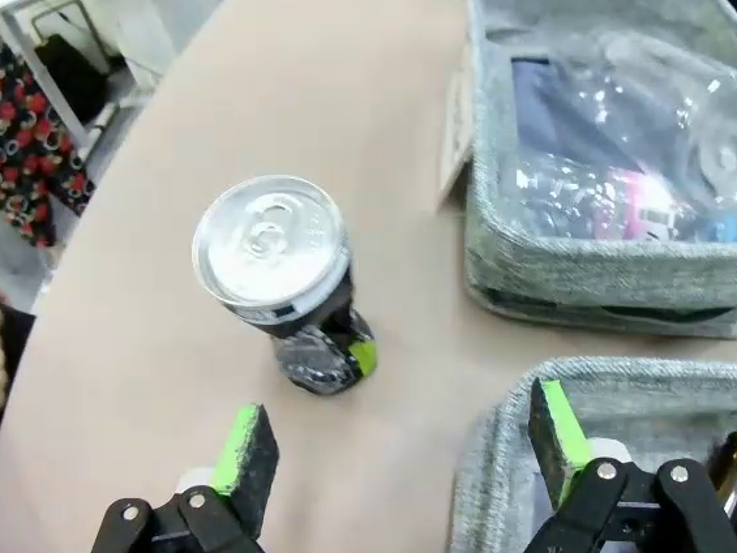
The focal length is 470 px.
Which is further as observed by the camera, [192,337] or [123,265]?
[123,265]

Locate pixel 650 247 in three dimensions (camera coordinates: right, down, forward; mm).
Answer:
(123, -13, 182)

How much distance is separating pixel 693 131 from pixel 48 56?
2.134m

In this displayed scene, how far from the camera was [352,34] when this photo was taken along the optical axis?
433 millimetres

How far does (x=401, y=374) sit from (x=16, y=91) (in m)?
1.194

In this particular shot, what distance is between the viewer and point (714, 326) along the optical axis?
244 mm

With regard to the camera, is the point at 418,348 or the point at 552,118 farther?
the point at 552,118

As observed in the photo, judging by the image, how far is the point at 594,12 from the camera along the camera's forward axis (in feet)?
1.129

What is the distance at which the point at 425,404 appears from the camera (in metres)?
0.252

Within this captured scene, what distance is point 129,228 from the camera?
0.336 meters

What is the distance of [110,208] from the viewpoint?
0.351m

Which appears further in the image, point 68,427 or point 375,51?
point 375,51

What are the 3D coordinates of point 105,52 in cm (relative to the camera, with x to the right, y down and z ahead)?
(-126.5, -106.4, 184.1)

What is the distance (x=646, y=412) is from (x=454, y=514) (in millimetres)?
108

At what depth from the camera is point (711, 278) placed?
189 millimetres

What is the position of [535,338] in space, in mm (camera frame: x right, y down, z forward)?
(98, 36, 265)

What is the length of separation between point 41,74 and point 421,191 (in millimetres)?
1748

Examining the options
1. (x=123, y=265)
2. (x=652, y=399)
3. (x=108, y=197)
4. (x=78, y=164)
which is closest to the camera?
(x=652, y=399)

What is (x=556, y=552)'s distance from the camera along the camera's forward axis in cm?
7.0

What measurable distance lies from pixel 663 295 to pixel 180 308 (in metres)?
0.287

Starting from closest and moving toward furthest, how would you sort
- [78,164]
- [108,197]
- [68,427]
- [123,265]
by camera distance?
1. [68,427]
2. [123,265]
3. [108,197]
4. [78,164]

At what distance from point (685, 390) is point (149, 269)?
13.16 inches

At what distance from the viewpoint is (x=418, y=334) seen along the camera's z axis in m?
0.273
